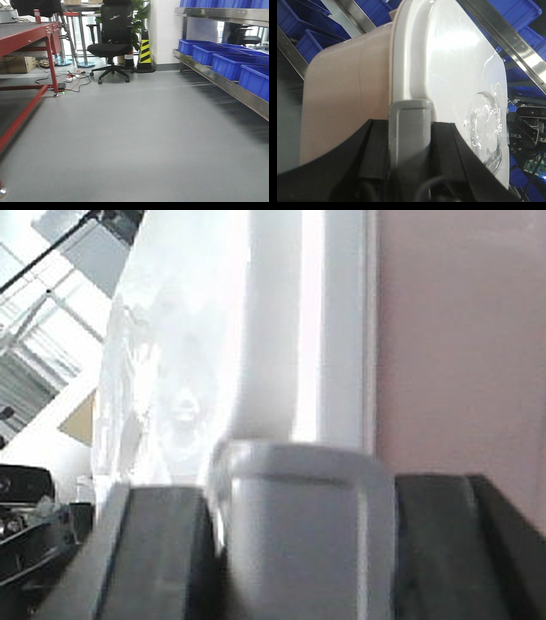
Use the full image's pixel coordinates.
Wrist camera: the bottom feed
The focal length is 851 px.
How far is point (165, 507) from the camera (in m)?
0.098
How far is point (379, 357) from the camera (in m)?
0.118
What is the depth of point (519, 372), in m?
0.136
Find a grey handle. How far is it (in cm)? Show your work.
Location: (306, 598)
Edges: (224, 595), (391, 595)
Size in pixels = 391 − 224 = 167 px
Real size ≈ 1.9 cm
Depth = focal length × real size ÷ size in pixels = 851 × 1.9 ÷ 167 = 9.7 cm
